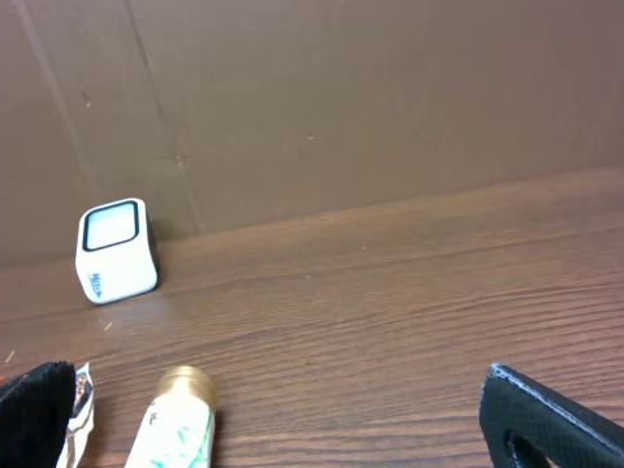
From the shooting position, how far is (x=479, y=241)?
50.6 cm

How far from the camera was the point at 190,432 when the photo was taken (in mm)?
267

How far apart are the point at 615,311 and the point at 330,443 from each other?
0.264 metres

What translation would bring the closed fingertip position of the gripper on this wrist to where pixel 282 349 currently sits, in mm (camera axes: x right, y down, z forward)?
(-19, 71, 292)

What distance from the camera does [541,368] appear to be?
327 millimetres

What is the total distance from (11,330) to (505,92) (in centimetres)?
71.0

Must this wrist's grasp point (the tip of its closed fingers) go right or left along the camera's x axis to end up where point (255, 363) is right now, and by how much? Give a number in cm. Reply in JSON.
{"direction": "left", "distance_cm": 4.2}

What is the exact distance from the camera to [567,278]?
1.372 feet

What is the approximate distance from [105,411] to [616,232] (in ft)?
1.776

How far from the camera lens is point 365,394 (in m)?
0.328

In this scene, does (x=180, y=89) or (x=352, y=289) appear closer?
(x=352, y=289)

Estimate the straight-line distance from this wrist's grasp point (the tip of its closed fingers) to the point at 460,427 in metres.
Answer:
0.244

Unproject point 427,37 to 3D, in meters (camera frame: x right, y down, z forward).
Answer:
(0.147, -0.254, 0.555)

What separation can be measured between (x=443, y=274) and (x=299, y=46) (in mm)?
341

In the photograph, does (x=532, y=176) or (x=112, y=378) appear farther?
(x=532, y=176)

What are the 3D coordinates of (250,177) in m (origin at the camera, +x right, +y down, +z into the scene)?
(-0.093, -0.084, 0.624)

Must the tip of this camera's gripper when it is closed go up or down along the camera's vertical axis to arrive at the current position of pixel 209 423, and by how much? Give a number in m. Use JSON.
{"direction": "down", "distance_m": 0.097}

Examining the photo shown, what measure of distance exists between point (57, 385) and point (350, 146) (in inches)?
22.06

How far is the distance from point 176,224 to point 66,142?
19.9cm

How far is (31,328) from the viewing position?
0.481m

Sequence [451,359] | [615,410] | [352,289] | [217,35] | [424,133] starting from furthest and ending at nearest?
1. [424,133]
2. [217,35]
3. [352,289]
4. [451,359]
5. [615,410]

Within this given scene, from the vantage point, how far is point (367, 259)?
1.668 ft

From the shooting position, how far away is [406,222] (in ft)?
1.891

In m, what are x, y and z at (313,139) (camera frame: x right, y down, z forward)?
(0.002, -0.135, 0.605)

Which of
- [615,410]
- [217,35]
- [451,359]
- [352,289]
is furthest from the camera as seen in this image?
[217,35]

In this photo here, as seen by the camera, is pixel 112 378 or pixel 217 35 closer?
pixel 112 378

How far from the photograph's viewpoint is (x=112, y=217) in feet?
1.768
